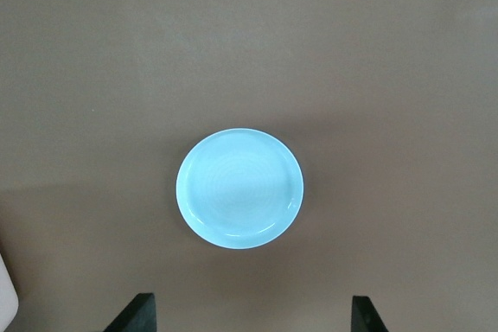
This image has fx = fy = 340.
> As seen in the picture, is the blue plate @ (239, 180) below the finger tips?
no
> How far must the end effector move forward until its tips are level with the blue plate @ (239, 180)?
34.2 cm
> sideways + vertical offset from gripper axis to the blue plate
4.5 cm left, 2.3 cm up
